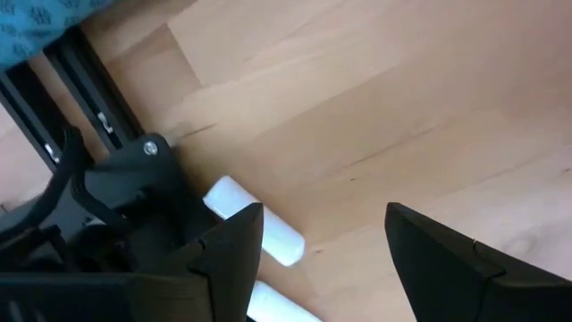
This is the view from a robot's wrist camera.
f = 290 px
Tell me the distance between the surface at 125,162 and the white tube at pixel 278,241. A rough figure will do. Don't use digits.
Twelve centimetres.
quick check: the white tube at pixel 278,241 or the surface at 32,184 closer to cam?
The white tube at pixel 278,241.
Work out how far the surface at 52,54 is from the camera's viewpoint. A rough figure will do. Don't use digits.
Nineteen centimetres.
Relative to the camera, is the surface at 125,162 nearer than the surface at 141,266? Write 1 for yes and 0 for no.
0
